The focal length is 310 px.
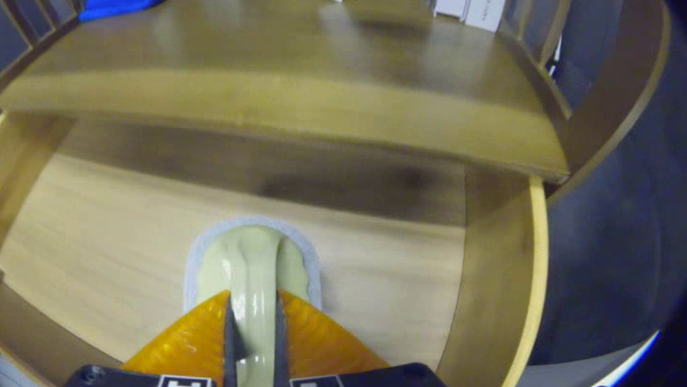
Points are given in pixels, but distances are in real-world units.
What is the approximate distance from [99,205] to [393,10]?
37.5cm

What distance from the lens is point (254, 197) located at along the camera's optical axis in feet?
0.885

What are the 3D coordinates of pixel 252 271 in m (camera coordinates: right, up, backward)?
(-0.039, -0.042, -0.133)

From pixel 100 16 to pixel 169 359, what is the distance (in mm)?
444

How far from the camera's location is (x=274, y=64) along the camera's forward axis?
0.190m

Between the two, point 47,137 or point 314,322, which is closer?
point 314,322

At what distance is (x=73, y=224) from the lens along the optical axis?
0.229m

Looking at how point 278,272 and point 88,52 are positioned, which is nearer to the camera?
point 278,272

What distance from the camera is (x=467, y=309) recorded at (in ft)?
0.719

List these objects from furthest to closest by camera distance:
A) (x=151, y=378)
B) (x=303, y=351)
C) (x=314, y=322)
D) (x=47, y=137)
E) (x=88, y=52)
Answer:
(x=47, y=137)
(x=88, y=52)
(x=314, y=322)
(x=303, y=351)
(x=151, y=378)

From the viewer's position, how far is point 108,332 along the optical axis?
0.617 ft

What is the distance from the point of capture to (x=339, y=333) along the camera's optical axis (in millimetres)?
106

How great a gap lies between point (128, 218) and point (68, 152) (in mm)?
155

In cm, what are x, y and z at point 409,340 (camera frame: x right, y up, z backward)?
(6.3, -13.8, -22.6)

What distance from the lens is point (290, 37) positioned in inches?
8.31

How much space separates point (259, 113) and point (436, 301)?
0.219 m

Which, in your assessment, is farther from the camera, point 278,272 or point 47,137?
point 47,137

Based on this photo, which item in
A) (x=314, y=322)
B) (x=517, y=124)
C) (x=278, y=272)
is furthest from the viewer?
(x=517, y=124)

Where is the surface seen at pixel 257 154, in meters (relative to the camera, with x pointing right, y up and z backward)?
(-0.083, 0.043, -0.290)

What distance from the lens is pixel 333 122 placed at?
0.543 feet

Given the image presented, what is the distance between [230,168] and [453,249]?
227 millimetres

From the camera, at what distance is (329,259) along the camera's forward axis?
252 mm

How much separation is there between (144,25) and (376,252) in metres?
0.349
